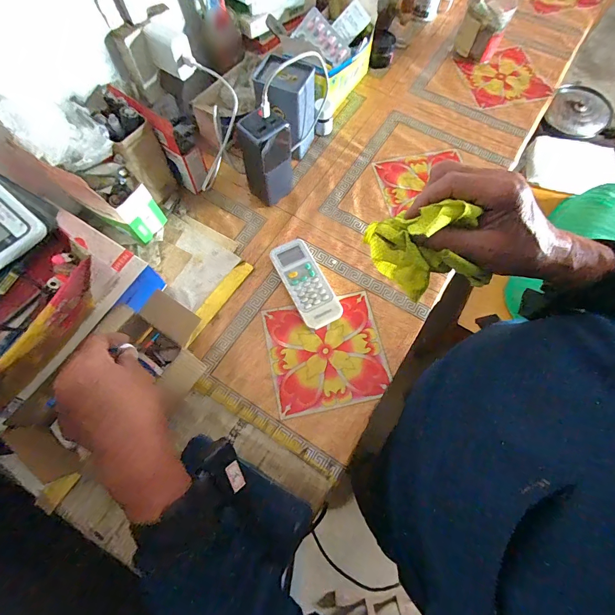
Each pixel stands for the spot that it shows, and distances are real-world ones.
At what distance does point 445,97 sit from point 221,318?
0.576m

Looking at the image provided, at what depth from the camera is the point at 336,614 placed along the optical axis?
3.658 ft

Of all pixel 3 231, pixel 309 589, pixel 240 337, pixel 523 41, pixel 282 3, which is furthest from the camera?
pixel 309 589

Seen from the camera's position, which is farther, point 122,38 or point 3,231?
point 122,38

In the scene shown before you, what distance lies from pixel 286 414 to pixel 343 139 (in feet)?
1.544

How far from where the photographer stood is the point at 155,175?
507mm

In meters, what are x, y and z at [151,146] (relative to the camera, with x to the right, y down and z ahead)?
(-0.218, -0.224, 0.480)

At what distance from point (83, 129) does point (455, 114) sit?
596 millimetres

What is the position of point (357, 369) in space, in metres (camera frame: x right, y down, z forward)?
(0.068, 0.084, 0.466)

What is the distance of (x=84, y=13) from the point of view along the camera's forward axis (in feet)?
1.393

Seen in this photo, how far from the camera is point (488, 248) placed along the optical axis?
12.55 inches

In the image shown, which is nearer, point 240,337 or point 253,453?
point 253,453

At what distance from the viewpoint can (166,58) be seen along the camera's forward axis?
0.475 meters

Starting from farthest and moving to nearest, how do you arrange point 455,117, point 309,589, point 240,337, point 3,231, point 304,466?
point 309,589 > point 455,117 > point 240,337 > point 304,466 > point 3,231

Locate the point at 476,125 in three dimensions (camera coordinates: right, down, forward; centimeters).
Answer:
(30.4, -32.8, 62.1)

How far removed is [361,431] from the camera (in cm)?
43.8

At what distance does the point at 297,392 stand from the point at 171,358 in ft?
0.560

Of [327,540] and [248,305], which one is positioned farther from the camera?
[327,540]

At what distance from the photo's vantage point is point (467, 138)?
613 mm

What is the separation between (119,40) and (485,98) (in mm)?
612

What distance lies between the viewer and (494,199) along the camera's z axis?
0.983 ft

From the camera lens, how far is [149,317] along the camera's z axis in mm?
430

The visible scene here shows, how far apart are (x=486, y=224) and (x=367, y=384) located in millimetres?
244
